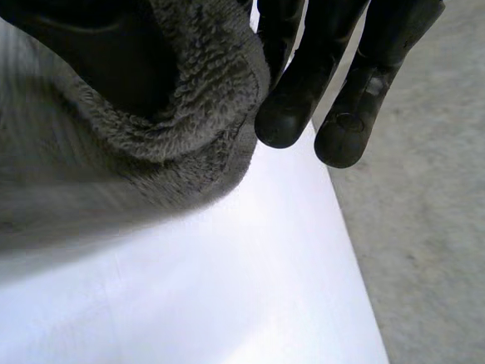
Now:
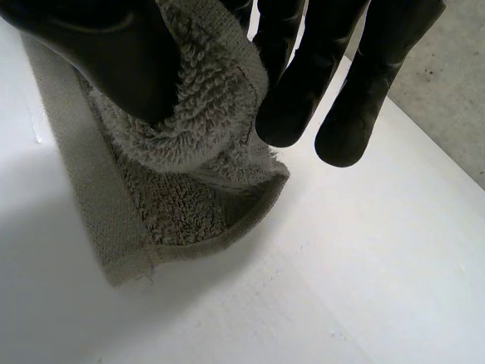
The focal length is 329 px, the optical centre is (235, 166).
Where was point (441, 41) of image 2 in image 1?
[381, 143]
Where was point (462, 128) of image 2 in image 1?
[366, 217]
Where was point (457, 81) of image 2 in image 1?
[378, 180]
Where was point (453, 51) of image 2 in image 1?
[385, 156]
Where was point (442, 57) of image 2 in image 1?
[376, 157]
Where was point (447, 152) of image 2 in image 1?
[348, 229]
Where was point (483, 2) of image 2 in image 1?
[420, 131]
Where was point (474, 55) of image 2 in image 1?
[397, 167]
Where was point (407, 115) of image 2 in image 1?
[331, 188]
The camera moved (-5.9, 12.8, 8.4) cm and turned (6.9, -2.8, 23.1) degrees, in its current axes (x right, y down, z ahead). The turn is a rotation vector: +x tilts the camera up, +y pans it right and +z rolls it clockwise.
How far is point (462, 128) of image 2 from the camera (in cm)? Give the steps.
In image 1: (366, 217)
Lens distortion: small
With the camera's turn undone = (366, 217) rotated by (-6.9, 2.8, -23.1) degrees = (405, 197)
Shift in y = 197 − 128 = 69 px
Pixels from centre = 197 − 166 = 31 px
Depth = (focal length × move down − pixels from centre × move ahead) / shift = (329 × 12.8 − 31 × 8.4) / 69 = (4211.2 − 260.4) / 69 = 3950.8 / 69 = 57.3 cm
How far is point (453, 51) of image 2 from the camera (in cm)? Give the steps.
In image 1: (385, 156)
Lens distortion: small
With the camera's turn undone = (385, 156) rotated by (-6.9, 2.8, -23.1) degrees = (395, 132)
Shift in y = 132 − 51 = 81 px
Pixels from centre = 132 − 166 = -34 px
Depth = (focal length × move down − pixels from centre × move ahead) / shift = (329 × 12.8 − (-34) × 8.4) / 81 = (4211.2 − (-285.6)) / 81 = 4496.8 / 81 = 55.5 cm
